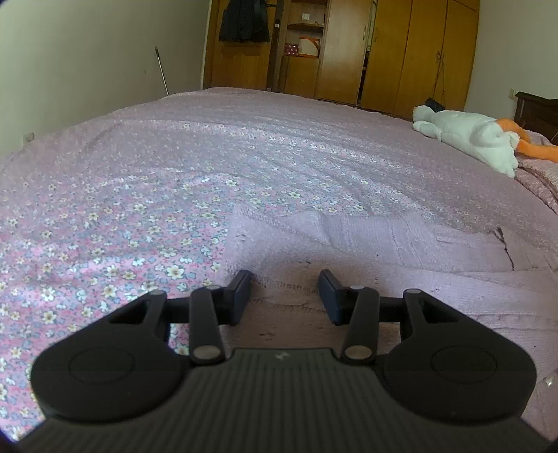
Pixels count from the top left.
Estimate how far pixel x=387, y=145 lies from pixel x=337, y=89 in the physical scene. 2.19m.
Compute the depth difference, pixel x=466, y=44 minus pixel x=387, y=145. 1.28m.
what is distance of the lilac-pink knitted garment at x=384, y=244 to the camera 0.22m.
Please report the distance between the lens and pixel x=99, y=187. 0.23m.
In terms of distance to the camera, which is greater: the floral bedspread at x=105, y=209 or pixel x=382, y=156? Pixel x=382, y=156.
Guess how far pixel x=167, y=22 is from the lens. 1.84m.
